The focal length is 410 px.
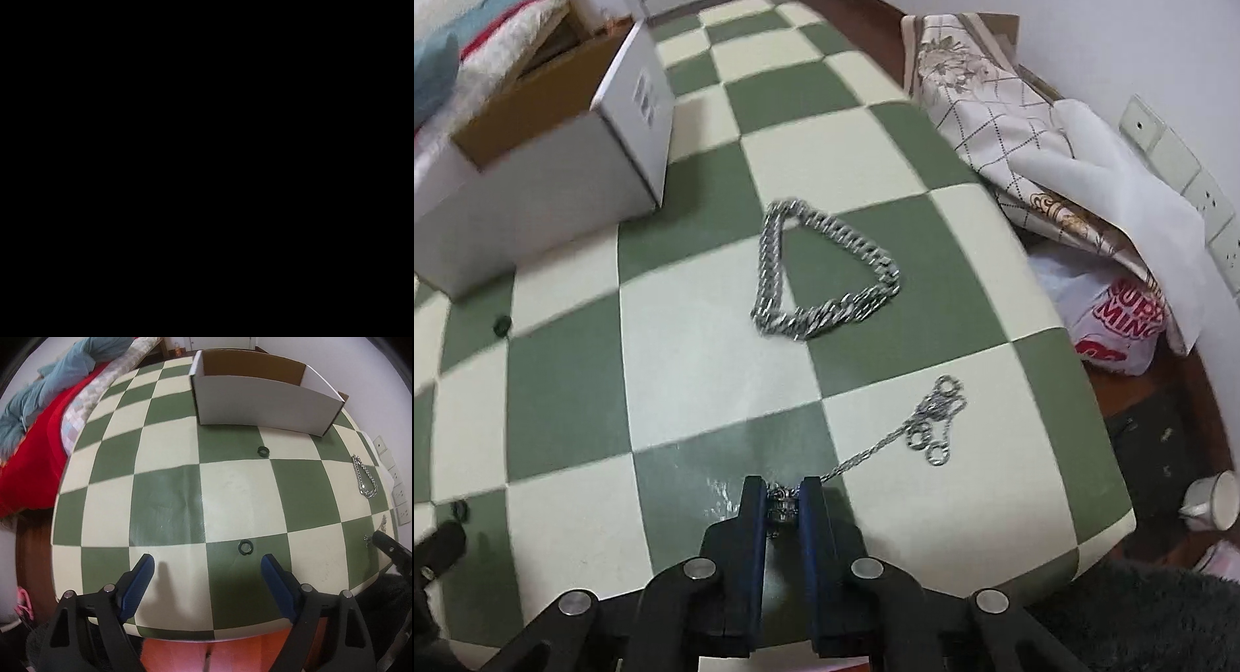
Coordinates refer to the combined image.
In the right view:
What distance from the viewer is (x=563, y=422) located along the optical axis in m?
0.15

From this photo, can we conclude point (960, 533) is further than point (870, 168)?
No

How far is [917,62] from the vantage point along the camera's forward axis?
1.927 feet

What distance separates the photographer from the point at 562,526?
12.8cm

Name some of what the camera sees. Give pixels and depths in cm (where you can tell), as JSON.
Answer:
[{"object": "thin silver chain", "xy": [929, 422]}, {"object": "open white box", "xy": [541, 180], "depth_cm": 15.1}, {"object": "heavy curb-link chain", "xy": [824, 273]}]

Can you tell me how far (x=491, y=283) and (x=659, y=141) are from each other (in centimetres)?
14.0

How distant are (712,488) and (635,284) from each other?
102 millimetres

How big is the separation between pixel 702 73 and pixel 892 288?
246 millimetres

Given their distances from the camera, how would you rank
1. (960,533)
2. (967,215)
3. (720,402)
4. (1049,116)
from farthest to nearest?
(1049,116), (967,215), (720,402), (960,533)

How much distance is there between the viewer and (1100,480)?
122mm

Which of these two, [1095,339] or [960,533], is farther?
[1095,339]

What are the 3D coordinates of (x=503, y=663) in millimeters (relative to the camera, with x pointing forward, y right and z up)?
(32, -50, -50)

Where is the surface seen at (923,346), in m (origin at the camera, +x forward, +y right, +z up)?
(0.149, 0.037, -0.004)

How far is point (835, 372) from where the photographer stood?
14.8 centimetres

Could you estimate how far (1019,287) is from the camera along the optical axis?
0.517ft

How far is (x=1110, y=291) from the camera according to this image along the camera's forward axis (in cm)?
46.1

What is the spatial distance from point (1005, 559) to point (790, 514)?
0.252 feet

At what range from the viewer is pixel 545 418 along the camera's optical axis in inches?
5.89
